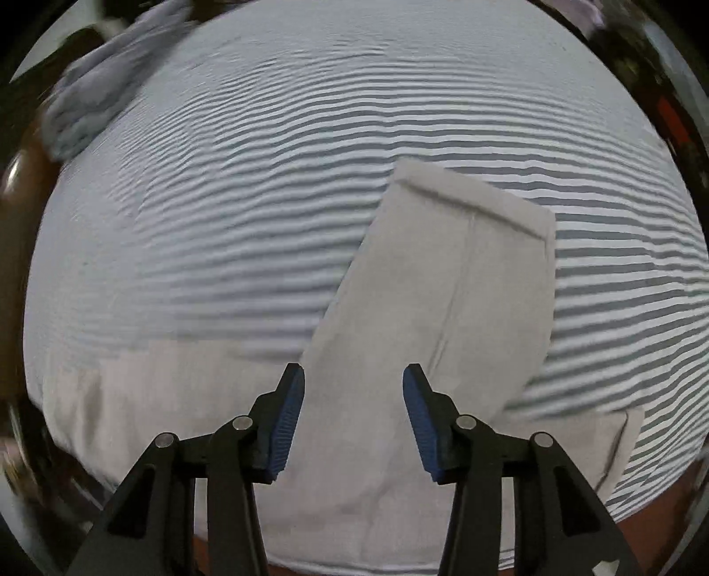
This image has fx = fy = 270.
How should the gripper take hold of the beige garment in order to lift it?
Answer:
Pinch a fabric edge gently
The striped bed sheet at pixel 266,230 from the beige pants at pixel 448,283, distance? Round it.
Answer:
17 centimetres
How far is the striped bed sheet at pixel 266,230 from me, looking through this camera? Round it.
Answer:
25 centimetres
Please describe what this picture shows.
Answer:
A wide-angle view shows a black two-fingered gripper above a beige garment lying on a striped grey and white fabric surface.
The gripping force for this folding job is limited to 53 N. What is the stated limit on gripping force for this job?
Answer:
53 N
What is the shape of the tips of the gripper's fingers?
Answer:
Tapered and pointed
